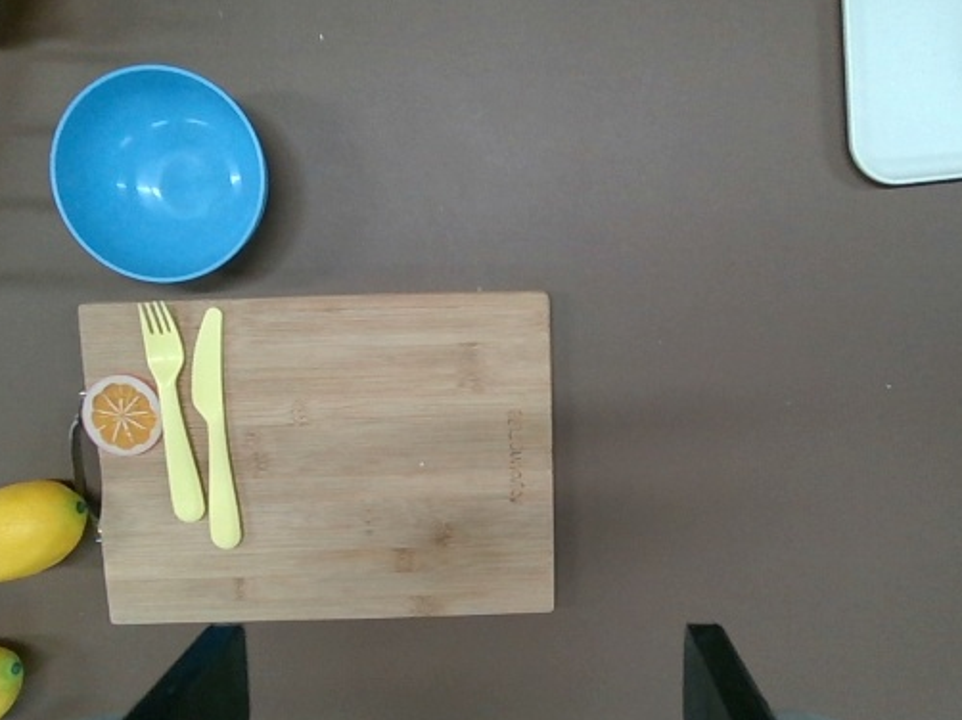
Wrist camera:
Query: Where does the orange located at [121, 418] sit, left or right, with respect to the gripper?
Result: left
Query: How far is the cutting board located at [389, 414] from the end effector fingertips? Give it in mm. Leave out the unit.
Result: 375
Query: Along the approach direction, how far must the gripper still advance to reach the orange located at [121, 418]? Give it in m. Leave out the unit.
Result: 0.358
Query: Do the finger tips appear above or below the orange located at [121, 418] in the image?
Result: below
